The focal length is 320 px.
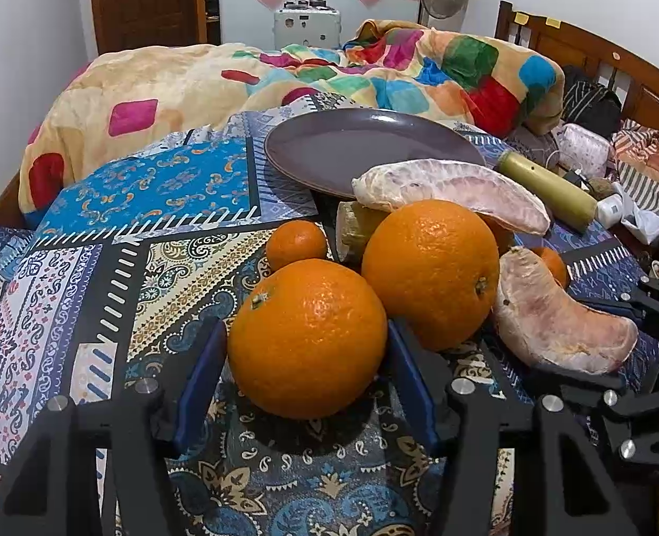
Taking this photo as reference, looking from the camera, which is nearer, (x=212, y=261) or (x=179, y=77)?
(x=212, y=261)

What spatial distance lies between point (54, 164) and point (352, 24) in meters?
1.971

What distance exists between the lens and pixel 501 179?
16.5 centimetres

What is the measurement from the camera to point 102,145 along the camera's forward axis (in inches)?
16.47

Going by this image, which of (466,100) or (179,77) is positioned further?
(466,100)

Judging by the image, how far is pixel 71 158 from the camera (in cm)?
42.3

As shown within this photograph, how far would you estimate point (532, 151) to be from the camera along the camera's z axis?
64.3cm

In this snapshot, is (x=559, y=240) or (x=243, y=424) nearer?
(x=243, y=424)

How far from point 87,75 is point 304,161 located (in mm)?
632

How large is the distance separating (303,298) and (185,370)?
0.043m

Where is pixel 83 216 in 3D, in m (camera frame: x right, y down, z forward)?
(-0.203, -0.039, 0.208)

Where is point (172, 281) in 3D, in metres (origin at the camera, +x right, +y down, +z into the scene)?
(-0.091, 0.009, 0.172)

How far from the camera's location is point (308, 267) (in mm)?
115

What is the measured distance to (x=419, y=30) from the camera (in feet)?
2.378

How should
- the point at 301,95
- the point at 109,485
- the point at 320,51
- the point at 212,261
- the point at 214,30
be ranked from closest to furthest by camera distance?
the point at 109,485 → the point at 212,261 → the point at 301,95 → the point at 320,51 → the point at 214,30

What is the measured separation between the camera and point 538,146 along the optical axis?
2.143 ft

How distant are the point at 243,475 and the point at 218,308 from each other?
0.287 ft

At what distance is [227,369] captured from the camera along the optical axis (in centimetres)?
13.7

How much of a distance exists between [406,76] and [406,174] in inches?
24.91

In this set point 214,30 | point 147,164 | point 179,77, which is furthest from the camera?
point 214,30

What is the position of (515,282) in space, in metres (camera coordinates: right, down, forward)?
(0.091, 0.009, 0.139)

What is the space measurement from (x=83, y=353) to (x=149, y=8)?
2.685 metres

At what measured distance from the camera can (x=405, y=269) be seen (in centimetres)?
11.7
